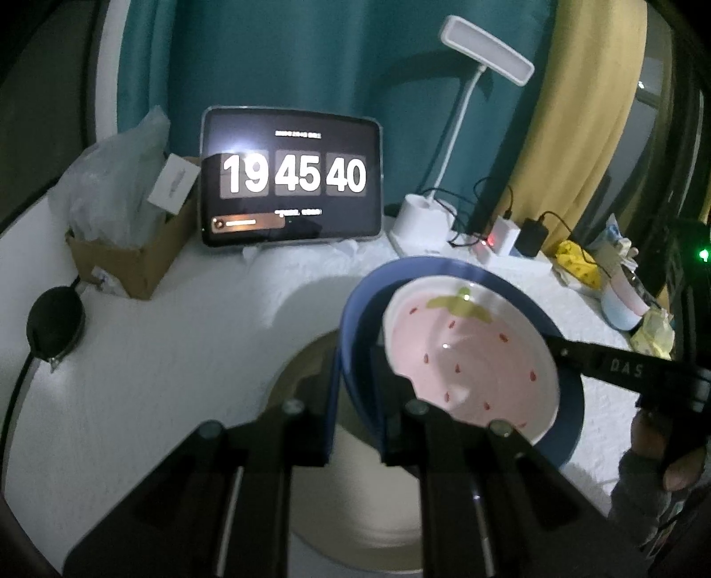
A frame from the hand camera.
the surface at (314, 248) → the surface at (181, 310) length: 18.7 centimetres.
the surface at (314, 248) depth (from camera): 35.4 centimetres.
range to the surface at (439, 345): 18.7 centimetres.
depth to the surface at (494, 312): 17.5 centimetres.
estimated 3D distance, the surface at (388, 392) to the surface at (239, 70): 41.8 centimetres.
3D distance between the surface at (297, 139) and the surface at (494, 312): 29.5 centimetres.
the surface at (388, 392) distance from lens: 8.8 centimetres.
the surface at (181, 310) range from camera: 23.1 centimetres.
